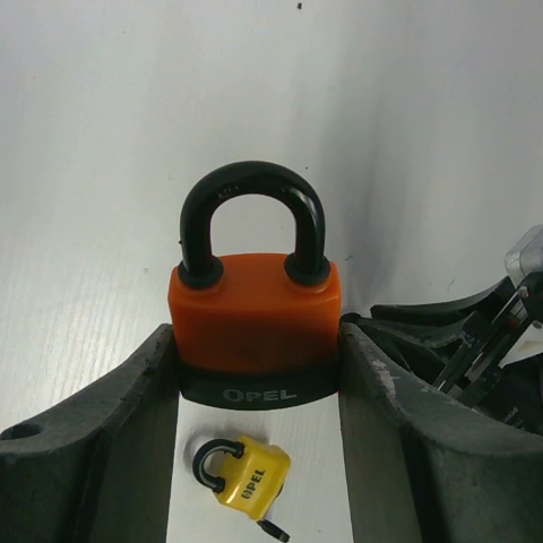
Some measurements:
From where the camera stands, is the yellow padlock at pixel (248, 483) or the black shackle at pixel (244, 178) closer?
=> black shackle
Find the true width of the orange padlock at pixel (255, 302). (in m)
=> 0.04
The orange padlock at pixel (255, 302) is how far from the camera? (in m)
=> 0.12
